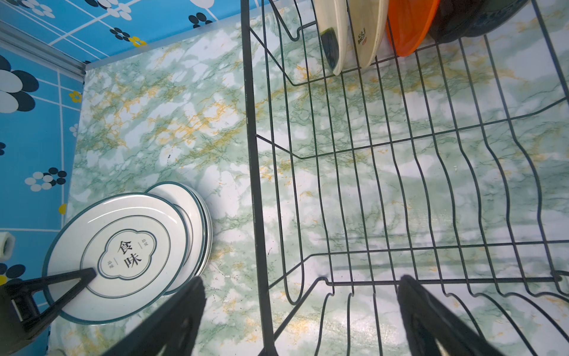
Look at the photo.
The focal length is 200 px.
Query: Tell me: does a rightward step of the gripper take it toward the held plate @ [123, 246]?
1: Yes
2: No
Result: 2
Query: In the image, going from the orange plate @ [409, 25] to the held plate @ [123, 246], is the direction up or down?
1: down
2: up
Result: 1
Query: To get to the held plate @ [123, 246] in this view, which way must the orange plate @ [409, 25] slide, left or right?
1: left
2: right
Result: 1
